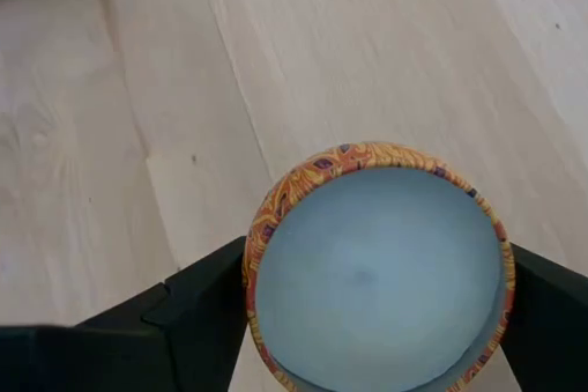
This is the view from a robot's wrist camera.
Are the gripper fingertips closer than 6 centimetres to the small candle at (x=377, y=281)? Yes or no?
yes
